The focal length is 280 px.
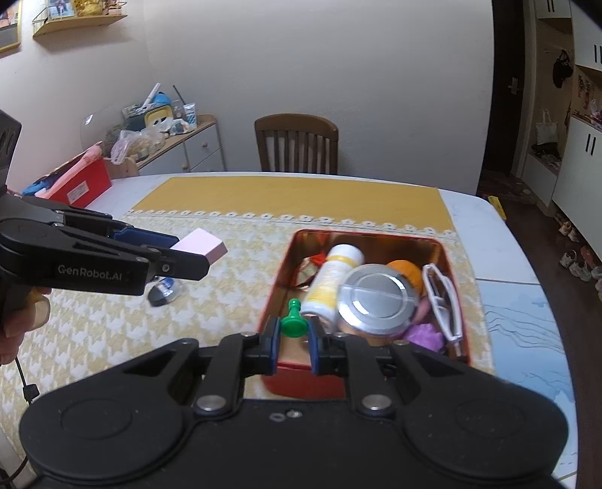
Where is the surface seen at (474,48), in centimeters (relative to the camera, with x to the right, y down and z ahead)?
(74.7, -87.2, 73.6)

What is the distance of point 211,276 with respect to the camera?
0.381 m

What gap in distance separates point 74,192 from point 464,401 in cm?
90.0

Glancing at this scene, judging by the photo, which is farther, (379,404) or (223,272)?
(223,272)

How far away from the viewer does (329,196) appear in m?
0.531

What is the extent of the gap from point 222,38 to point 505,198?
2459 mm

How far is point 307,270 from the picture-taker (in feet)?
1.106

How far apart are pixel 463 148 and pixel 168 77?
1472 mm

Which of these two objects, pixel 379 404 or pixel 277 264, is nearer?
pixel 379 404

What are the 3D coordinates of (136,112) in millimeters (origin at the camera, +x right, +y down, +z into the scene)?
(-684, -624, 942)

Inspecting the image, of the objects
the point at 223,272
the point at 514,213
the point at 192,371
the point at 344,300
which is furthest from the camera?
the point at 514,213

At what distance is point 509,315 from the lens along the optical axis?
0.921 feet

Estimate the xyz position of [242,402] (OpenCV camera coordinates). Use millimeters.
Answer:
(-12, 33, 57)

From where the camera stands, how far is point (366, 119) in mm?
1091

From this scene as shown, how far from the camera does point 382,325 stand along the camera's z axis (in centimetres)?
21.9

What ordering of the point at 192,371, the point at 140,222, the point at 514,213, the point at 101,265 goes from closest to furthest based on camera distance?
the point at 192,371 → the point at 101,265 → the point at 140,222 → the point at 514,213

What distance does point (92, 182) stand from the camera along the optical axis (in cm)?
66.6

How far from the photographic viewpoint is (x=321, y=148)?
3.625 feet

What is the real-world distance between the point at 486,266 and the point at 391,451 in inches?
16.30

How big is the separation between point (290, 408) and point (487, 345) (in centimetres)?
30.0

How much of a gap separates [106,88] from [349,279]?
4.175 feet

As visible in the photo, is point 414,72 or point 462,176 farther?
point 462,176

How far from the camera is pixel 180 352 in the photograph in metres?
0.079
